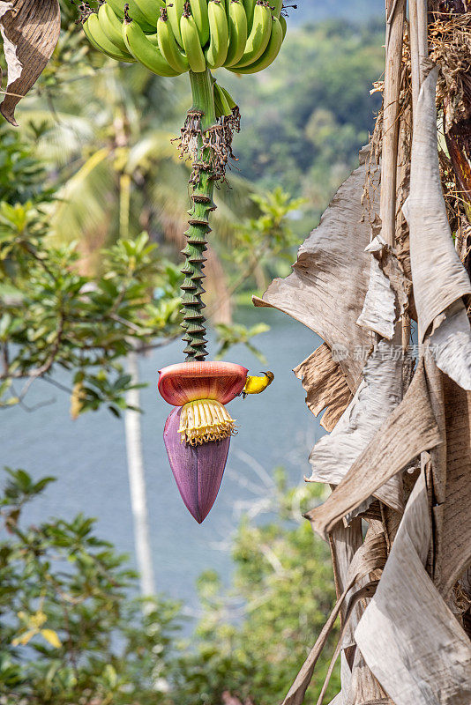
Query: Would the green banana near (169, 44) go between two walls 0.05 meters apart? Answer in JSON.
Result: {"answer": true}
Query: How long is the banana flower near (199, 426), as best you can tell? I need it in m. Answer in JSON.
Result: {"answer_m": 0.25}
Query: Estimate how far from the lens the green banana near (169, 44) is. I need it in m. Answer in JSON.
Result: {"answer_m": 1.56}
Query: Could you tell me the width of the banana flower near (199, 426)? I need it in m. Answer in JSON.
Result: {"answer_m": 0.11}
